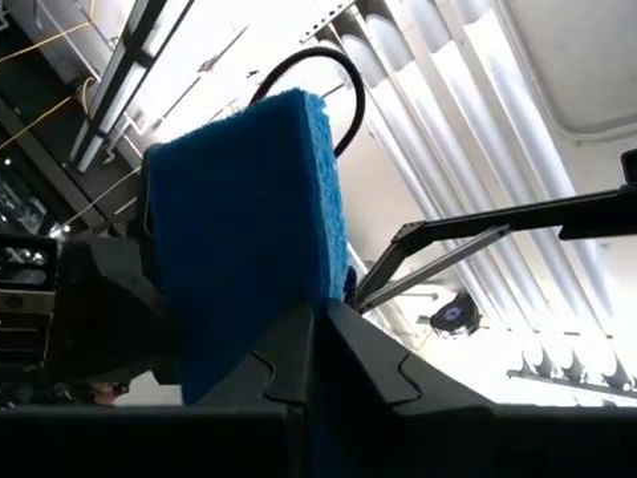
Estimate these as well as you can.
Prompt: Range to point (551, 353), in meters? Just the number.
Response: 2.240

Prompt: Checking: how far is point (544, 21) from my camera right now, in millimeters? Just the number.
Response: 1643

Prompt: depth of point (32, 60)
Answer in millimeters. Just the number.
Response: 4155

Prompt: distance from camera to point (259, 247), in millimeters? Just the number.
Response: 111

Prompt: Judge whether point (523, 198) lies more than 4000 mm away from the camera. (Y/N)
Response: N.

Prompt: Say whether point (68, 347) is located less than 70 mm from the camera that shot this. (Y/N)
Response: N.

